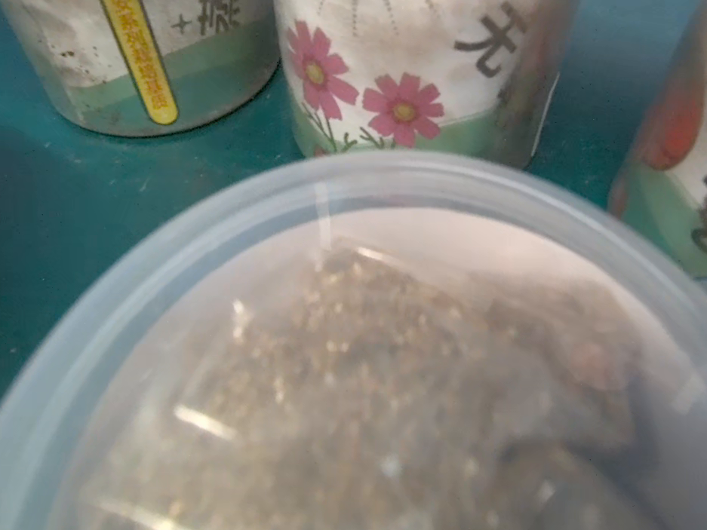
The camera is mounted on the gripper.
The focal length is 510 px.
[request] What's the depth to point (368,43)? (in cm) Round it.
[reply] 12
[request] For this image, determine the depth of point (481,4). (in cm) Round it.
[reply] 10
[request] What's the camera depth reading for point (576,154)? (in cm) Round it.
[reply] 17
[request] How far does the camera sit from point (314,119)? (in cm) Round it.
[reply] 14
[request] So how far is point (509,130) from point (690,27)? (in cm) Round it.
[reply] 5
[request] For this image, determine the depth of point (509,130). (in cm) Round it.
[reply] 14
